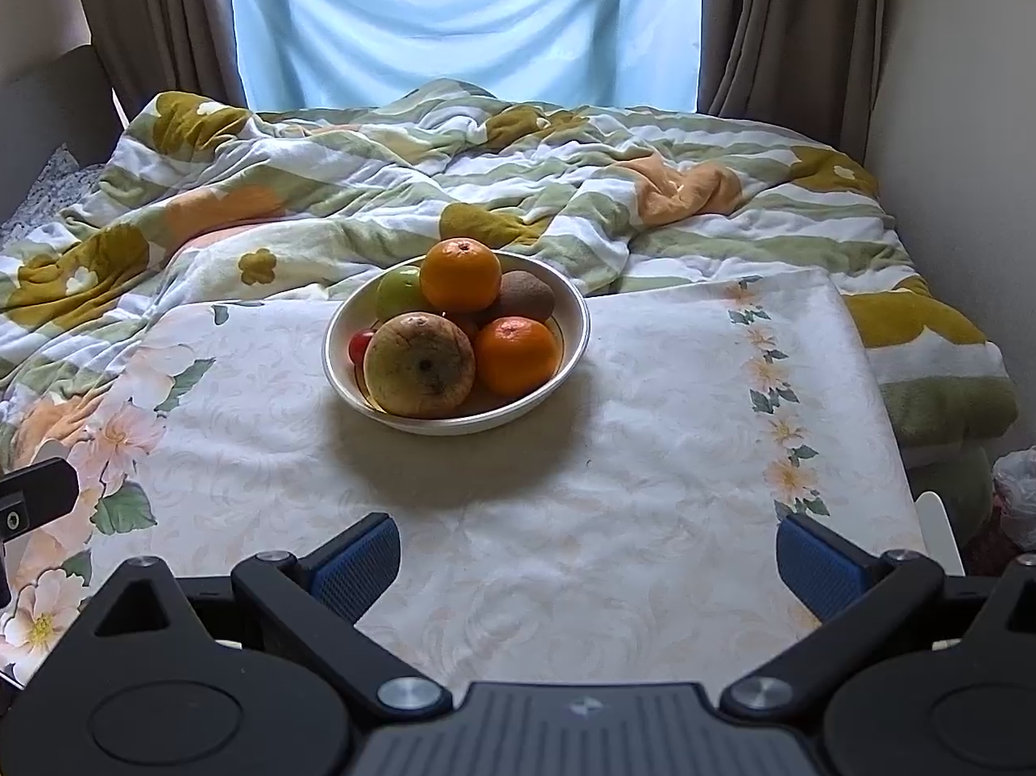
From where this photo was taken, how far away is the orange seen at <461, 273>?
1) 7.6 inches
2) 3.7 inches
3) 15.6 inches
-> 3
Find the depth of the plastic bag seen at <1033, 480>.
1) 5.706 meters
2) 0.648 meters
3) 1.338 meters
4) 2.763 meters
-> 2
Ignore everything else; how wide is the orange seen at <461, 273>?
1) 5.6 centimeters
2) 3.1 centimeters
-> 1
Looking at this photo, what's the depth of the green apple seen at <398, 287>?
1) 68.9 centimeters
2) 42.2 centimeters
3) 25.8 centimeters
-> 2
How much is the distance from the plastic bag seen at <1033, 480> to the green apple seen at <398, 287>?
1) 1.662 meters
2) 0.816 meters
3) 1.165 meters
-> 2
